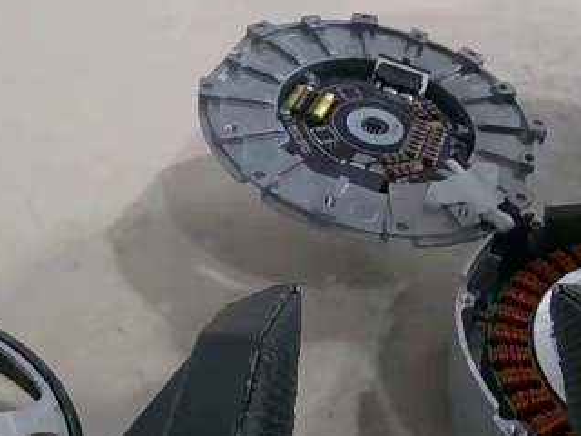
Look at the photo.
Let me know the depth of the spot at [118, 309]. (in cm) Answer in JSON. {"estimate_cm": 18.4}
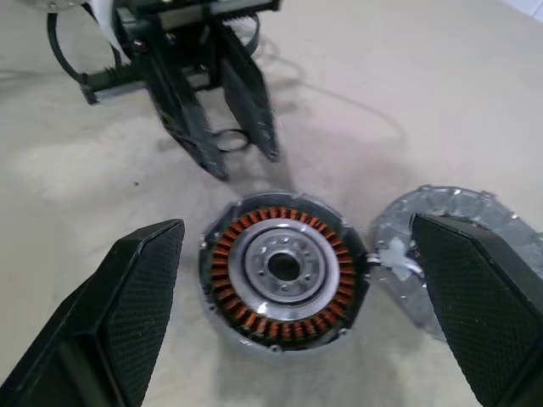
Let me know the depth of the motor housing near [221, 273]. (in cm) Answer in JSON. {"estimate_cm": 17.3}
